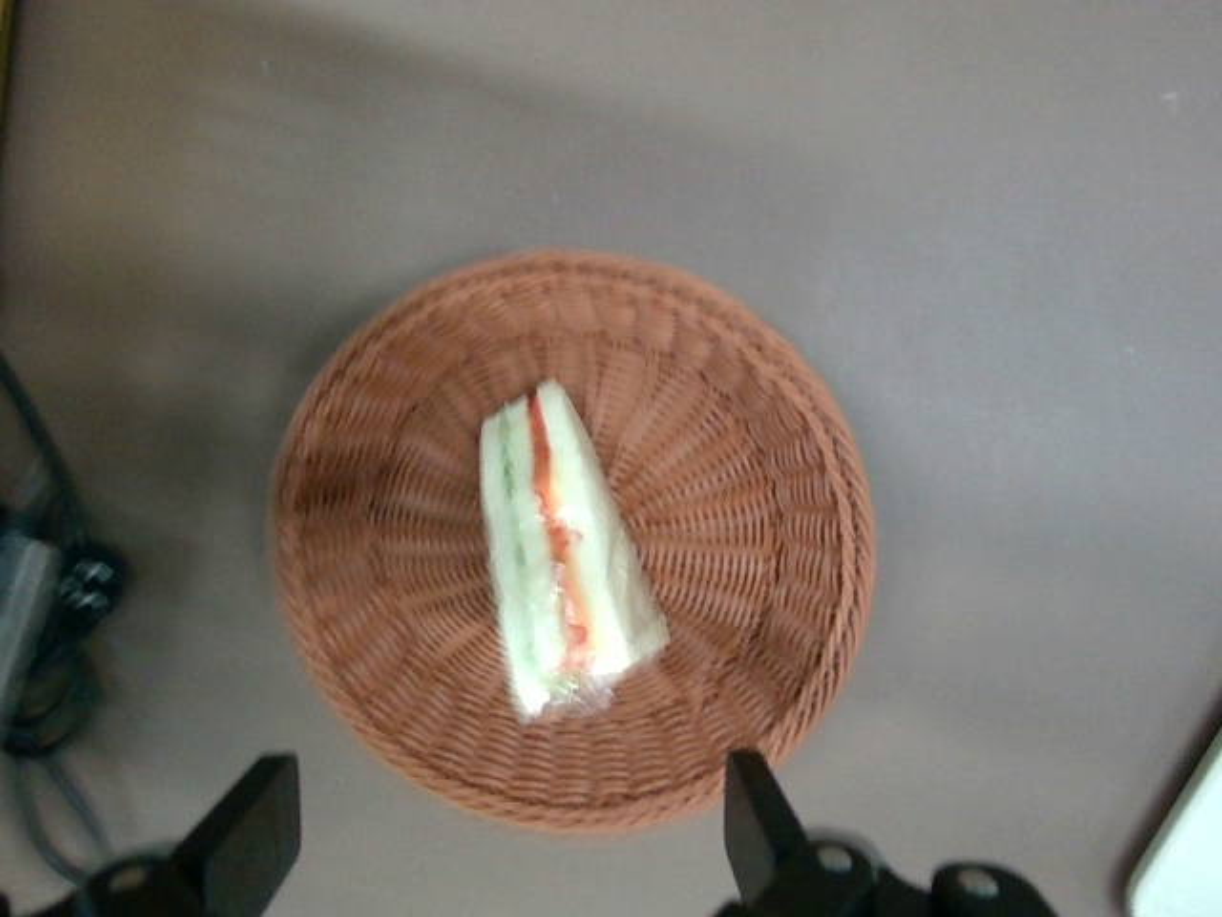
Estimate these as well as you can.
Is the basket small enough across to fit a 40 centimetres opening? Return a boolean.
True

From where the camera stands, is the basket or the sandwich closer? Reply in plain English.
That's the sandwich.

